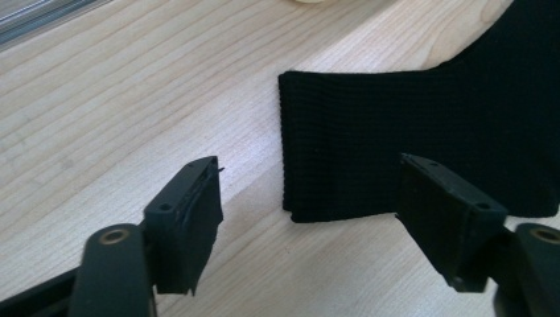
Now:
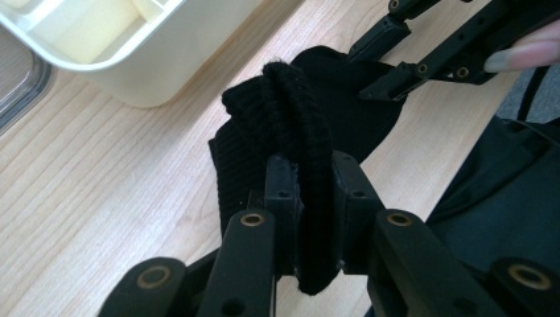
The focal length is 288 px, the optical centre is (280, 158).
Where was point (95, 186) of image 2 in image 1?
[218, 72]
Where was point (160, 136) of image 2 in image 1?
[304, 39]
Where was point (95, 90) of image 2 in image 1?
out of view
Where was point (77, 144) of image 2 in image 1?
[209, 22]
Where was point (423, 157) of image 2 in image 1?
out of view
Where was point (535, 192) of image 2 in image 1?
out of view
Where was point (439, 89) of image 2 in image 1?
out of view
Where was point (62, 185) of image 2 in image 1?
[181, 61]
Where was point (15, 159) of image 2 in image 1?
[139, 20]
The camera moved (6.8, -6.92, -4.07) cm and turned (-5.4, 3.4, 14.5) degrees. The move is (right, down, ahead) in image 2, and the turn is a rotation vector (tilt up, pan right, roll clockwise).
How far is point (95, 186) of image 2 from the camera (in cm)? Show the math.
Match in image 1: (218, 72)
Lens distortion: small
With the camera's turn undone = (218, 72) rotated by (5.4, -3.4, -14.5) degrees = (174, 62)
Parallax in y = 62 - 186 = -124 px
Pixels from centre = 62 - 158 = -96 px
Depth = (focal length · move down - pixels from centre · move ahead) / parallax = (288 · (-6.92) - (-96) · (-4.07)) / (-124) = (-1992.96 - 390.72) / (-124) = -2383.68 / (-124) = 19.2 cm
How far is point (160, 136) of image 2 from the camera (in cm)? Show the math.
Match in image 1: (304, 39)
Lens distortion: small
With the camera's turn undone = (304, 39) rotated by (5.4, -3.4, -14.5) degrees = (252, 6)
Parallax in y = 6 - 136 = -130 px
Pixels from centre = 6 - 158 = -152 px
Depth = (focal length · move down - pixels from centre · move ahead) / parallax = (288 · (-6.92) - (-152) · (-4.07)) / (-130) = (-1992.96 - 618.64) / (-130) = -2611.6 / (-130) = 20.1 cm
